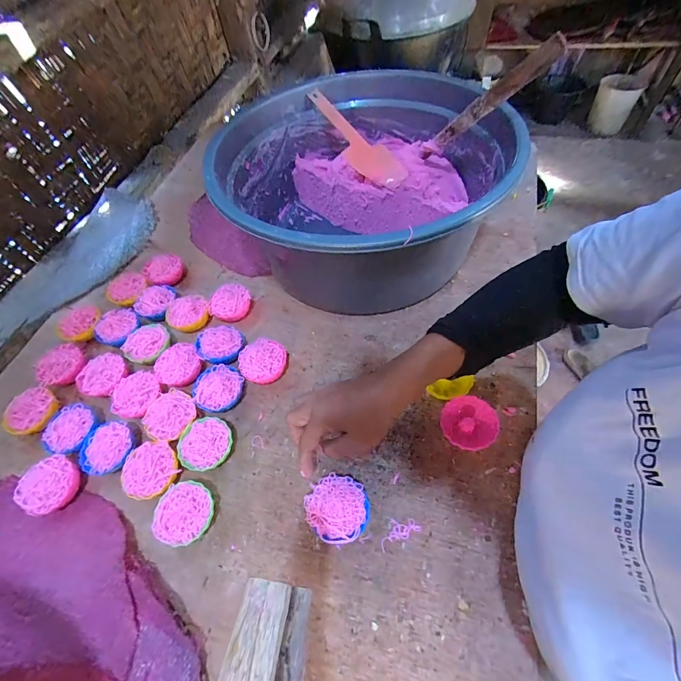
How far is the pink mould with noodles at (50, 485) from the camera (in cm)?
40.4
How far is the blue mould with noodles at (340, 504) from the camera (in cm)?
36.5
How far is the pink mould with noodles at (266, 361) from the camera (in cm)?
46.4
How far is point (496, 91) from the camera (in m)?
0.434
